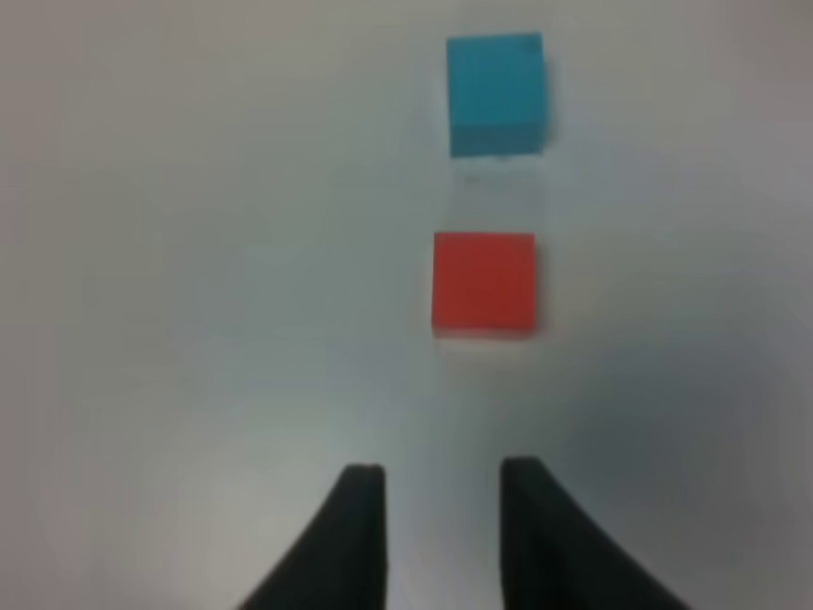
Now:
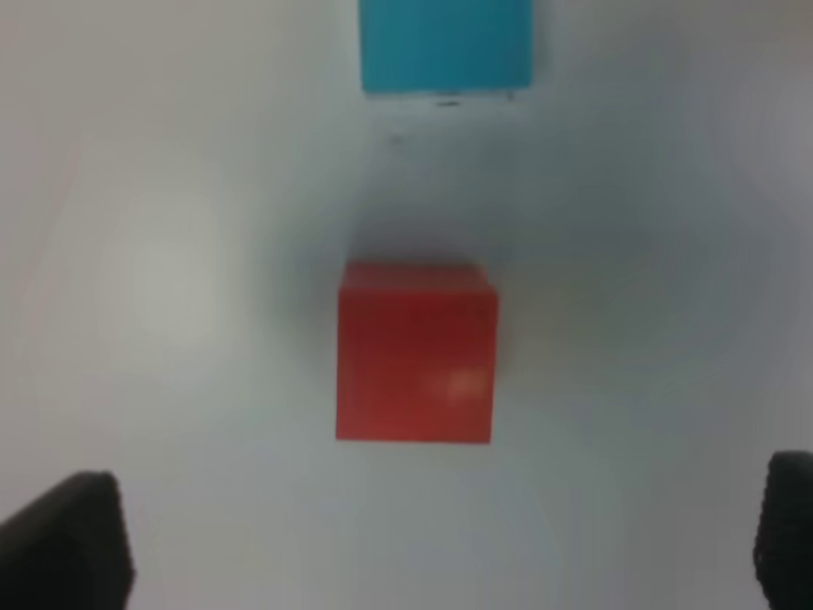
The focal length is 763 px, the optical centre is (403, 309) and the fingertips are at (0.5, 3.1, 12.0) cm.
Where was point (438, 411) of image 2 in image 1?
[498, 302]
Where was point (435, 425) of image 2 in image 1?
[496, 313]
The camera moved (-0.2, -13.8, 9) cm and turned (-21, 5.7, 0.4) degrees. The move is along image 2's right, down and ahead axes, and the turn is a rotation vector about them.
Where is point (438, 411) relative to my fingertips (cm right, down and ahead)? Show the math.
Same point in image 1: (498, 302)
Lens distortion: small
With the camera's turn undone = (498, 302) rotated by (21, -5.7, -0.4) degrees = (424, 9)
Disparity in y = 9 - 411 = -402 px
Pixels from centre = 9 - 309 = -300 px
Depth = (focal length * move down - pixels from centre * move ahead) / disparity = (763 * (-13.8) - (-300) * 9) / (-402) = (-10529.4 - (-2700)) / (-402) = -7829.4 / (-402) = 19.5 cm
Right of the camera = (x - centre x) * depth / focal length = (438 - 403) * 19.5 / 763 = 0.9 cm
Down from the camera = (y - centre y) * depth / focal length = (411 - 309) * 19.5 / 763 = 2.6 cm
From the fingertips = (right, down, depth) - fingertips = (0.9, 2.6, 19.5) - (0.5, 3.1, 12.0) = (0.4, -0.5, 7.5) cm
Would the fingertips close on that exact spot? no
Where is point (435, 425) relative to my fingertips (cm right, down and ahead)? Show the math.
Same point in image 1: (496, 313)
Lens distortion: small
With the camera's turn undone = (496, 313) rotated by (21, -5.7, -0.4) degrees = (422, 21)
Disparity in y = 21 - 425 = -404 px
Pixels from centre = 21 - 309 = -288 px
Depth = (focal length * move down - pixels from centre * move ahead) / disparity = (763 * (-13.8) - (-288) * 9) / (-404) = (-10529.4 - (-2592)) / (-404) = -7937.4 / (-404) = 19.6 cm
Right of the camera = (x - centre x) * depth / focal length = (435 - 403) * 19.6 / 763 = 0.8 cm
Down from the camera = (y - centre y) * depth / focal length = (425 - 309) * 19.6 / 763 = 3.0 cm
From the fingertips = (right, down, depth) - fingertips = (0.8, 3.0, 19.6) - (0.5, 3.1, 12.0) = (0.3, -0.1, 7.6) cm
Would the fingertips close on that exact spot? no
